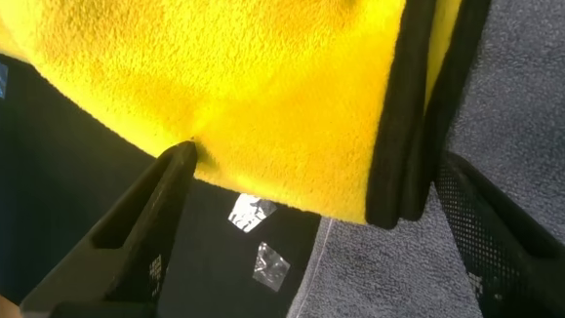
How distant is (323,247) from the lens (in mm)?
158

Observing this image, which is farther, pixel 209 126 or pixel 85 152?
pixel 85 152

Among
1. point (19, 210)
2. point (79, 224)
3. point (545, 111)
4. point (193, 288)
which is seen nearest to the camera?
point (545, 111)

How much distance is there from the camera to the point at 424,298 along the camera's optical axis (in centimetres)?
14.5

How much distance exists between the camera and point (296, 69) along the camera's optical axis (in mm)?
121

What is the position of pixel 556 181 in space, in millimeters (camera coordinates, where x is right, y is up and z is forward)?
(101, -8, 114)

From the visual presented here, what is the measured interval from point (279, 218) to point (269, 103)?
67 millimetres

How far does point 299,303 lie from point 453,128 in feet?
0.381

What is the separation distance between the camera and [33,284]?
280 mm

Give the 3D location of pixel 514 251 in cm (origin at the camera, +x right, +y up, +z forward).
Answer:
(5.7, -2.3, 7.6)

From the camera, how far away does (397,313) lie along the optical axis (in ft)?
0.498

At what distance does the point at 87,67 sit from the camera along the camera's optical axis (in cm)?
13.2

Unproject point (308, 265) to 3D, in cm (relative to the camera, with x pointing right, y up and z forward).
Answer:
(1.4, -5.6, 16.4)

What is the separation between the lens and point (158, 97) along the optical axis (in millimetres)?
134

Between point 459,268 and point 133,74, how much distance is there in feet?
0.532

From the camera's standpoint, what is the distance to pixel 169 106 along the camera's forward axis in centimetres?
13.4

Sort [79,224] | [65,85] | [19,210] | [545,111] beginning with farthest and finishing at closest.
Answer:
1. [19,210]
2. [79,224]
3. [65,85]
4. [545,111]

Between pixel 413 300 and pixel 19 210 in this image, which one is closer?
pixel 413 300

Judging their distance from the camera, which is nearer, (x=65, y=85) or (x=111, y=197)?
(x=65, y=85)

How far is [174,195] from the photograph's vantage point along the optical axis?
3.90 inches

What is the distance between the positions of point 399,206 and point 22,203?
28.3 centimetres

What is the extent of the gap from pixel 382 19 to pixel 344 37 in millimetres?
13
